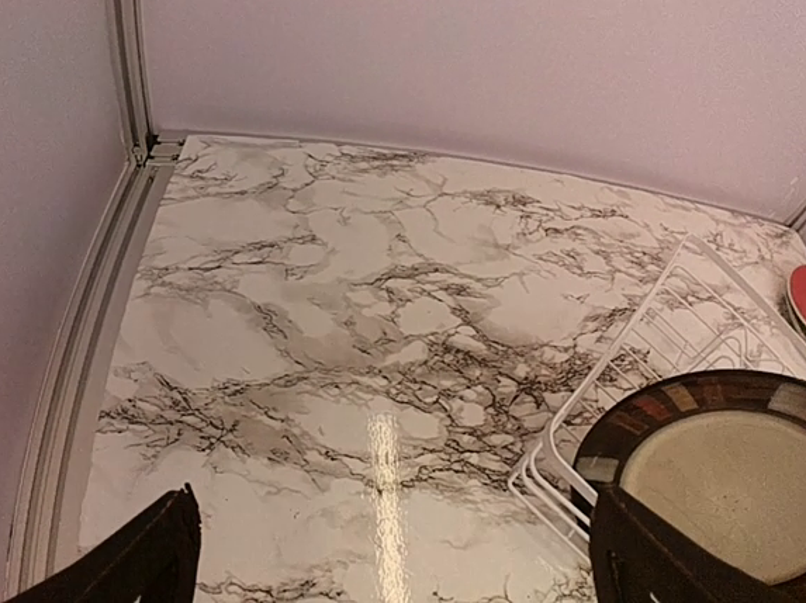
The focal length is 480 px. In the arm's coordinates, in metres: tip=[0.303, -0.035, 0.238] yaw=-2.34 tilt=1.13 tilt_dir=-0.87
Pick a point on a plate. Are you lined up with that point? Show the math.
Plate: pixel (722, 451)
Where the gripper would land, going straight down: (325, 575)
Error right in the image: about 0.208 m
Error up in the image: about 0.037 m
Image right, in the arm's axes = (cos(yaw), sin(yaw)) = (cos(-2.34), sin(-2.34)) = (-0.696, -0.718)
Image up, in the arm's axes = (-sin(yaw), cos(yaw)) = (0.718, -0.696)
Move = error right * image right + error up * image up = 0.208 * (-0.696, -0.718) + 0.037 * (0.718, -0.696) = (-0.118, -0.175) m
Target = tip + move = (0.303, -0.035) + (-0.118, -0.175) = (0.185, -0.210) m
Length of the move = sqrt((-0.118)^2 + (-0.175)^2) = 0.211 m
Lined up (within 0.02 m)? 0.211 >= 0.02, so no
